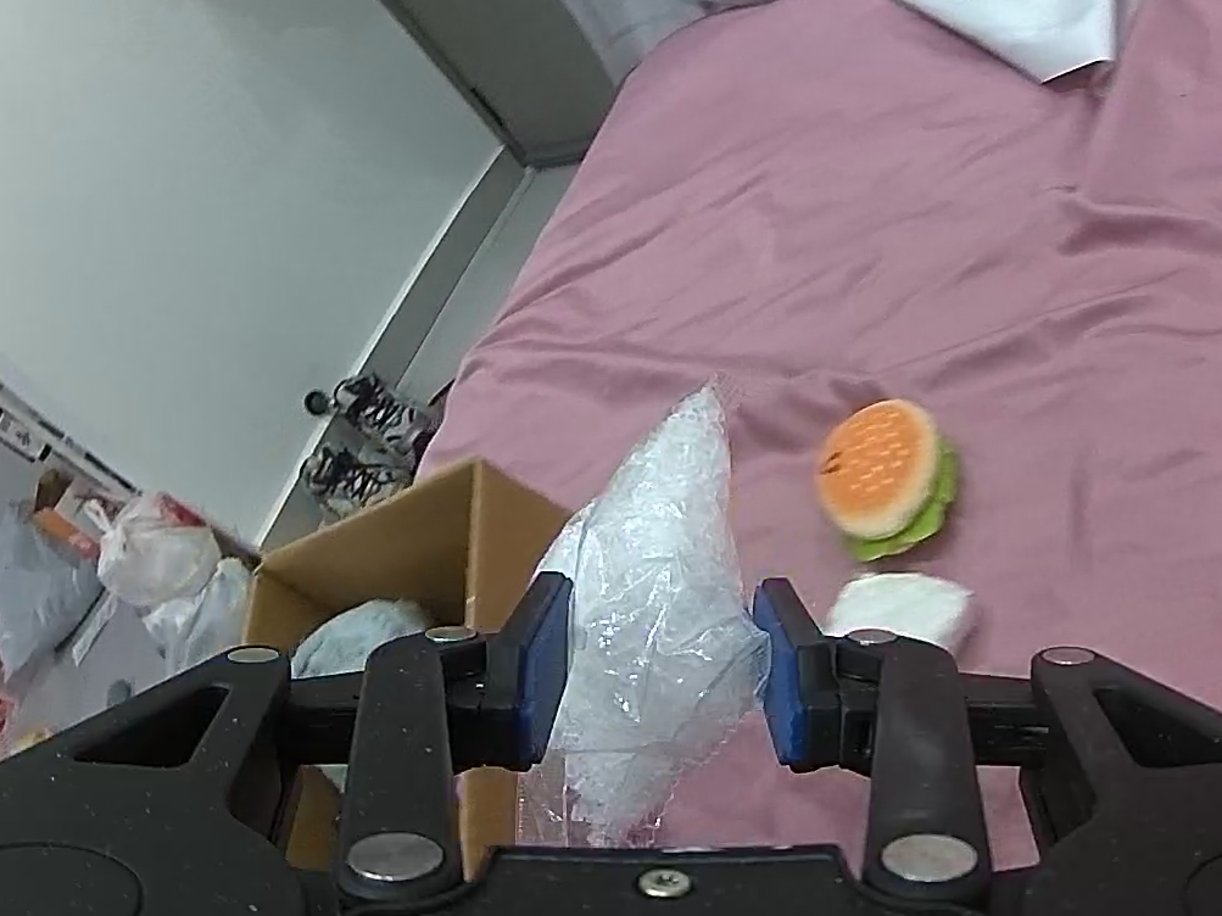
Would you say the plush burger is wider than 23 millimeters? Write 1 for yes and 0 for no.
Answer: 1
Tell me: right or left, which way does the plush burger have to move to be centred across the width of the photo?
Answer: left
